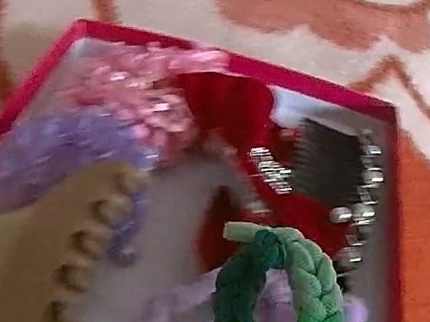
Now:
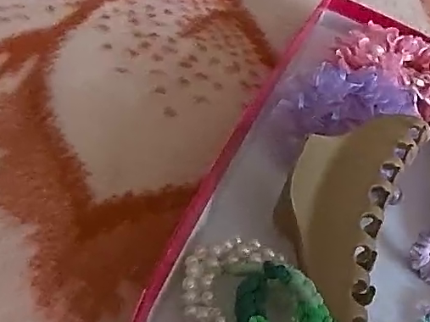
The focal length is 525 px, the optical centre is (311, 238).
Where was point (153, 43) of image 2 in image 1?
out of view
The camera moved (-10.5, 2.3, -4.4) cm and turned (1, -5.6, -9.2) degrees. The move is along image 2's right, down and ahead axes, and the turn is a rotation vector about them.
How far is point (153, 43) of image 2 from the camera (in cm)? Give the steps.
In image 1: out of view, so can't triangulate
Estimated depth ~ 29.5 cm
